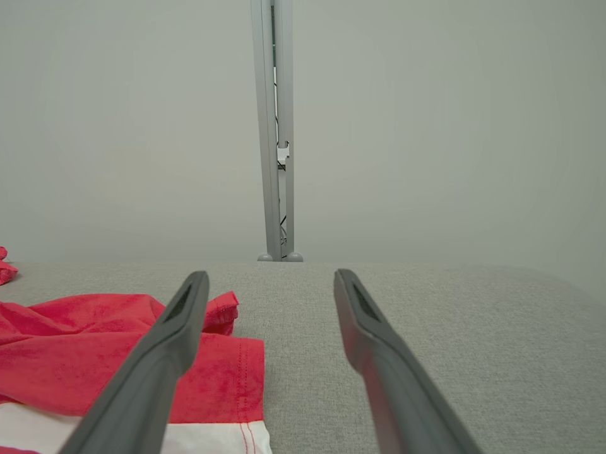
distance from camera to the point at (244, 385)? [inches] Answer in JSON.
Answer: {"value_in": 8.0}
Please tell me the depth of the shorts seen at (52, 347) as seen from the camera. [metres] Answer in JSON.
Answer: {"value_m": 0.201}
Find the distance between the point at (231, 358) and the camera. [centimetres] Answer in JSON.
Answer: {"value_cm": 21.0}
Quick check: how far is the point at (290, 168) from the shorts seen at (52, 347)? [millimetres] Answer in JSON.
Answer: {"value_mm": 553}
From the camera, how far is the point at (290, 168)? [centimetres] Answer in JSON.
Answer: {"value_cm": 68.6}
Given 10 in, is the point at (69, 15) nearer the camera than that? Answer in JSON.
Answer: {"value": false}
